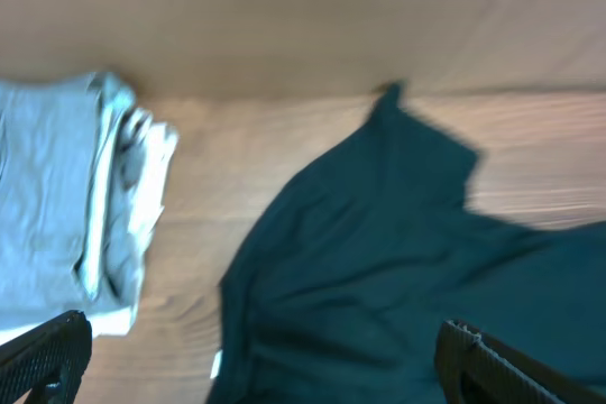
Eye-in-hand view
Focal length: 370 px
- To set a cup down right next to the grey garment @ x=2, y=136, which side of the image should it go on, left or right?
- Left.
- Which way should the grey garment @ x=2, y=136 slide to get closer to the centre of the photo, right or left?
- Right.
